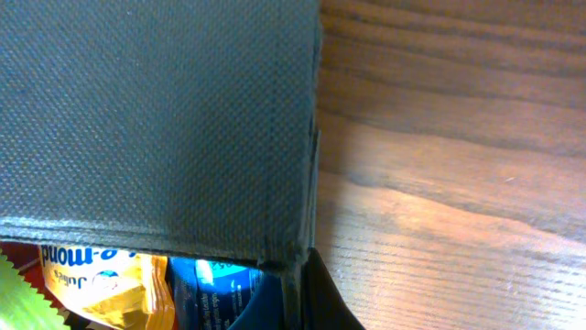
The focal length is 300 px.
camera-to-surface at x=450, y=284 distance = 14.2 centimetres
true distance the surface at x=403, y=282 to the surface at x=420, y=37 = 11.1 centimetres
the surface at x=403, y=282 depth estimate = 14.5 centimetres
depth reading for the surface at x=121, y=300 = 10.8 centimetres
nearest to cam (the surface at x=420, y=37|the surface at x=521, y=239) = the surface at x=420, y=37
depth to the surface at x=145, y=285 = 10.9 centimetres
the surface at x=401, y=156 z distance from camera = 11.9 centimetres
